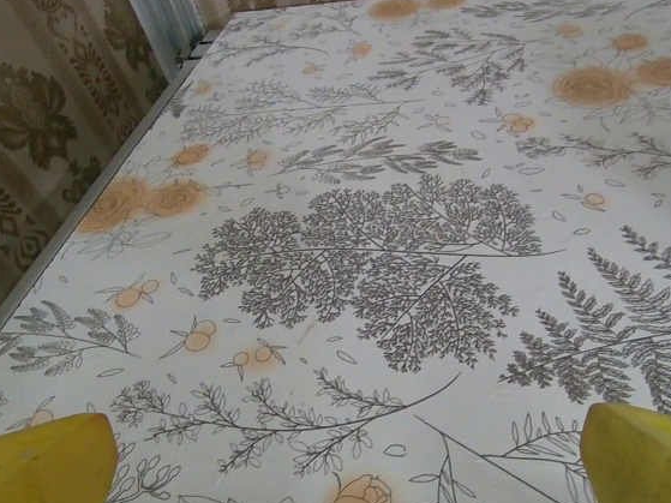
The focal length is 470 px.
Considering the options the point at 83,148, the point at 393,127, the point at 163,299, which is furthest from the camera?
the point at 83,148

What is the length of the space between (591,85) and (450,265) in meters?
0.15

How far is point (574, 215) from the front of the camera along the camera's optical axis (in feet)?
0.67

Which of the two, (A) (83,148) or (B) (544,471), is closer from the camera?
(B) (544,471)

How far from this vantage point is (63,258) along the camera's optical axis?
0.24 meters

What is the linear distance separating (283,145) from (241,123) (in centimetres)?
4.4

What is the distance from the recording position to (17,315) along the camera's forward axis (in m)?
0.22

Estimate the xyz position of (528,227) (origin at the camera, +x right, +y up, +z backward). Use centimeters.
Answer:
(8.5, 1.0, -20.4)

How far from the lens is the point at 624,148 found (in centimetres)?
22.6

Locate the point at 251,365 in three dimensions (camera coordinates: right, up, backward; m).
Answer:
(-0.033, -0.045, -0.181)

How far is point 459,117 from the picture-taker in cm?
26.6

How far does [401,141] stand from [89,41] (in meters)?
0.28

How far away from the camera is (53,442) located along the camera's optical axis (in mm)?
78

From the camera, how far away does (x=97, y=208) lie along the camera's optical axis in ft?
0.88

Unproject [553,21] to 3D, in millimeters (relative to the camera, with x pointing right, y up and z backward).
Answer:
(150, 158, -321)

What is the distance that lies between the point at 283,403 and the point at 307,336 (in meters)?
0.03

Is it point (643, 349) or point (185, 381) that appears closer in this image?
point (643, 349)

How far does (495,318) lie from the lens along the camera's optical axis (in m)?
0.18

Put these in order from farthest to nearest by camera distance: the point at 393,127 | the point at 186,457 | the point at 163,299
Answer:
the point at 393,127
the point at 163,299
the point at 186,457

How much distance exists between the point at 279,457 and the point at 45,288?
155 mm

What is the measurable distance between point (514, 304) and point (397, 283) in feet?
0.15

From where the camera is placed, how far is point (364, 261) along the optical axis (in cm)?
20.7

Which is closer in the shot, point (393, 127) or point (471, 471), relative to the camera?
point (471, 471)
